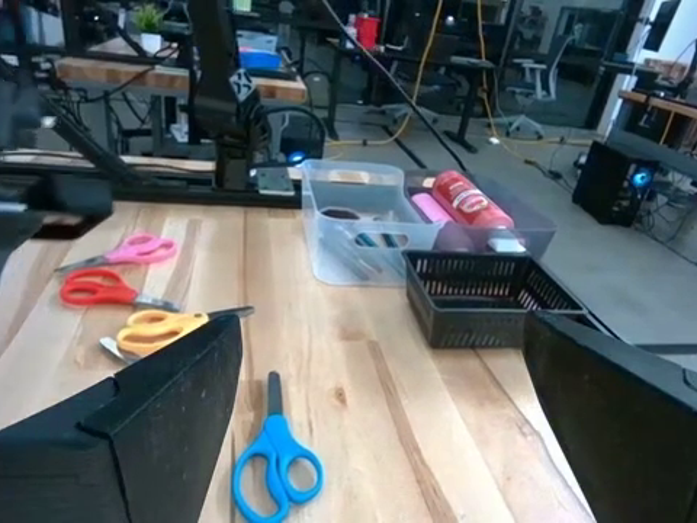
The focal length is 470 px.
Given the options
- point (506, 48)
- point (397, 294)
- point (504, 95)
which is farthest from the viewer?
point (504, 95)

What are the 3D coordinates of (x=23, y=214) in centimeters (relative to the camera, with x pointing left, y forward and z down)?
(18.7, 27.1, -2.7)

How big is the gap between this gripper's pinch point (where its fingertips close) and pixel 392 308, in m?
0.39

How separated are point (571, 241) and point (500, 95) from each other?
257.1 cm

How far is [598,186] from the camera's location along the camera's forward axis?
346.0cm

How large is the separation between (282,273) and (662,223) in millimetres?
3718

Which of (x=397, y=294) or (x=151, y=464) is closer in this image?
(x=151, y=464)

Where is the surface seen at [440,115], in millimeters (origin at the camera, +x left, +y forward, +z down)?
(-982, 5011, -1553)

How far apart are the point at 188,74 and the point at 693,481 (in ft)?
5.64

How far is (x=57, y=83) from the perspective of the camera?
154.5 centimetres

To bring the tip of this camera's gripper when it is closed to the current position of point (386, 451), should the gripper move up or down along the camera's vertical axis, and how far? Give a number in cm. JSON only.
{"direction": "down", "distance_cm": 11.7}

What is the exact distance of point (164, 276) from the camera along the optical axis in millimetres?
489

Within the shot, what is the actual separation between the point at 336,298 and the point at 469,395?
0.556ft

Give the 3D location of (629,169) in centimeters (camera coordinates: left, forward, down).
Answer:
(-194.8, 324.0, -64.0)

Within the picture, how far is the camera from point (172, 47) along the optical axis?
1.64 metres

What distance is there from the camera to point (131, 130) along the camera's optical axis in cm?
278.4

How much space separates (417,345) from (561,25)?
522.7 cm

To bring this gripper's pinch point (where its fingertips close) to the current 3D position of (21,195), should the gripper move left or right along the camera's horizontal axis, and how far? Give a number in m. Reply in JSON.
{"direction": "left", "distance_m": 0.202}

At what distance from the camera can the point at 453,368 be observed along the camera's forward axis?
1.393 feet

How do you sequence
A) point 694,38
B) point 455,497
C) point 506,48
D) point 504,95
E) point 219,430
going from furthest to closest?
point 504,95 → point 506,48 → point 694,38 → point 455,497 → point 219,430

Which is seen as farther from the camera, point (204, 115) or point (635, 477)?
point (204, 115)

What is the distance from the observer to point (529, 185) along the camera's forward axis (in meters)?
4.06

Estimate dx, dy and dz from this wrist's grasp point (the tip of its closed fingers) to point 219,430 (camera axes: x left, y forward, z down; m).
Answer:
(0.037, -0.014, 0.016)

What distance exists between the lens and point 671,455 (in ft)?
0.23

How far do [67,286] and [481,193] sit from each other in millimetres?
464

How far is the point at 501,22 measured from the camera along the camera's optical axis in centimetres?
446.9

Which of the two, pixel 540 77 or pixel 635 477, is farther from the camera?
pixel 540 77
